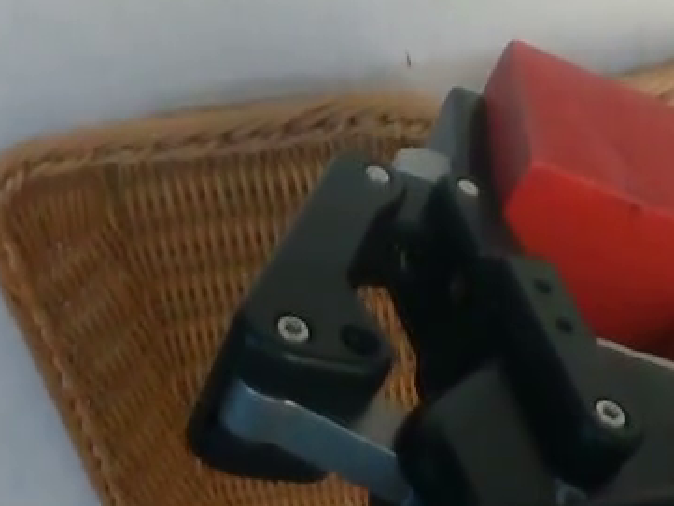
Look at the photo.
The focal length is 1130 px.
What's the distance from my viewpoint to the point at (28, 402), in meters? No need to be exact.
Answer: 0.58
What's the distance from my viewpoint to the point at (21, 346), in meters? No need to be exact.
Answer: 0.56
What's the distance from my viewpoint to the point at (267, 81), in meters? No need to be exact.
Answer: 0.47
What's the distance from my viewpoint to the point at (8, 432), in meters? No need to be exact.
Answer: 0.59
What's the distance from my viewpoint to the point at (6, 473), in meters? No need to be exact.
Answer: 0.61
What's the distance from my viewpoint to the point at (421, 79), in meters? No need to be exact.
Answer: 0.47
